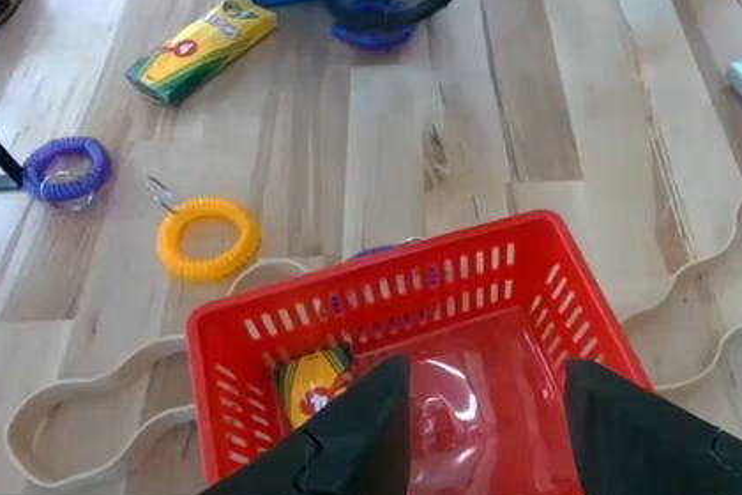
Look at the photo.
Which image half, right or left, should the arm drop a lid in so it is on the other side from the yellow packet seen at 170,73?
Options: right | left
right
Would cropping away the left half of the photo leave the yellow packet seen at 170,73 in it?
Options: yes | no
no
